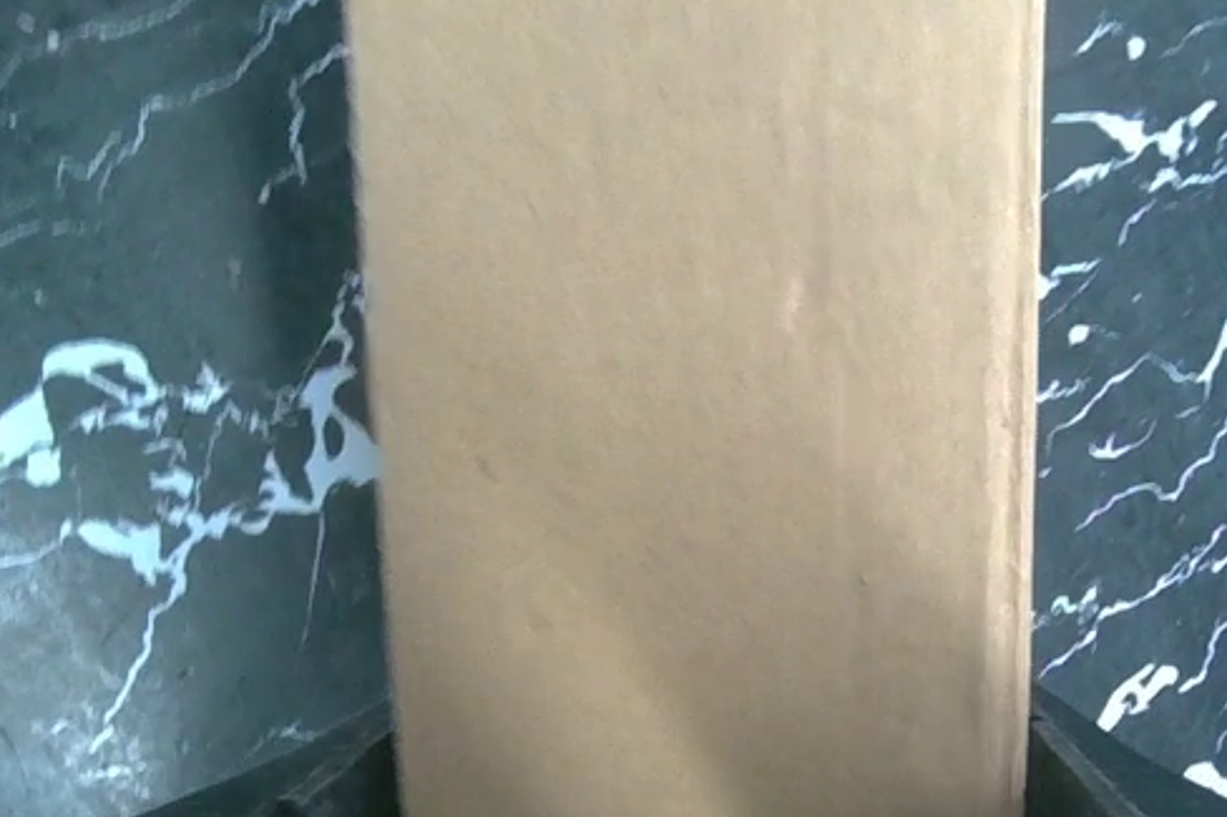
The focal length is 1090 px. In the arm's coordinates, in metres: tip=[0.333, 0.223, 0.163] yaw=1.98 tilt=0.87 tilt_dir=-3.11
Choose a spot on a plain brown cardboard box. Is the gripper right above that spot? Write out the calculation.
Plain brown cardboard box: at (700, 147)
Where the gripper would land: (721, 695)
Error right in the picture ≈ -0.016 m
Error up in the picture ≈ 0.060 m
Picture right, in the arm's axes = (cos(yaw), sin(yaw)) = (cos(1.98), sin(1.98)) = (-0.398, 0.917)
Picture up, in the arm's axes = (-sin(yaw), cos(yaw)) = (-0.917, -0.398)
Move = error right × picture right + error up × picture up = -0.016 × (-0.398, 0.917) + 0.060 × (-0.917, -0.398) = (-0.049, -0.039) m
Goal = tip + move = (0.333, 0.223) + (-0.049, -0.039) = (0.284, 0.184) m
Distance to move = √((-0.049)² + (-0.039)²) = 0.063 m
Lined up (within 0.02 m)? 0.063 ≥ 0.02, so no
